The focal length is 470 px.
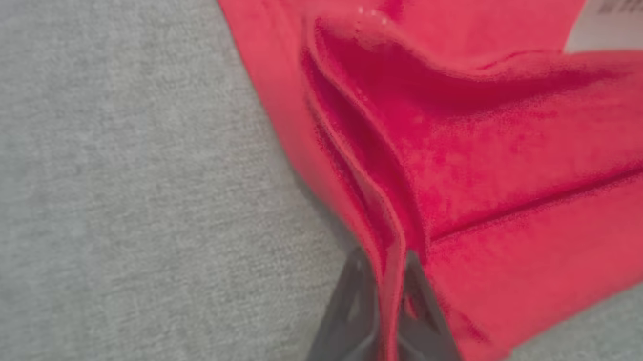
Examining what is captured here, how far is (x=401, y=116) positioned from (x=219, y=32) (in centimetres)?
6.0

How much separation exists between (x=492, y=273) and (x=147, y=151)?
9.0cm

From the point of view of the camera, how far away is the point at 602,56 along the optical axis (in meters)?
0.118

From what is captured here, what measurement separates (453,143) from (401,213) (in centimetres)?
2.7

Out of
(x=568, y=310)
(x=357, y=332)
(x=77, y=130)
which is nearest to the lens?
(x=357, y=332)

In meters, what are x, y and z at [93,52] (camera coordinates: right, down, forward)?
(-0.061, -0.035, 0.139)

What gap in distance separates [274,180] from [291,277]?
25mm

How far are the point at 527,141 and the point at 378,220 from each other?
0.049 metres

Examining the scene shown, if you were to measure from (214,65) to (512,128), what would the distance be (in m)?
0.082

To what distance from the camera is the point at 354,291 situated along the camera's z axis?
86 millimetres

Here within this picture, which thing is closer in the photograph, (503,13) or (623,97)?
(623,97)

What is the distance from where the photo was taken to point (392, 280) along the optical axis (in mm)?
88

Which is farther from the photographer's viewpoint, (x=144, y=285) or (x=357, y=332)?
(x=144, y=285)

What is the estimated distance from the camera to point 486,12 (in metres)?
0.142

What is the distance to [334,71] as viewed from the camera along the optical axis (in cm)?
10.7

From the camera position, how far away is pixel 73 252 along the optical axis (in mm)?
115

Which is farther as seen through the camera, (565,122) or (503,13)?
(503,13)

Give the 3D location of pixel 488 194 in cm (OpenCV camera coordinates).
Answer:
(4.1, 0.4, 11.3)

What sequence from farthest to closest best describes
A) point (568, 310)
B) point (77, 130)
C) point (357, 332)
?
point (77, 130) > point (568, 310) > point (357, 332)

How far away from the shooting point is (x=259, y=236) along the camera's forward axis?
4.58 inches

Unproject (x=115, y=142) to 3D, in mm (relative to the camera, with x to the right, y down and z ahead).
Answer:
(-51, -9, 127)

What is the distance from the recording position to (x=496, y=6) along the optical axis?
5.63 inches

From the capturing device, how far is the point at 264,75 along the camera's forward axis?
13.1cm
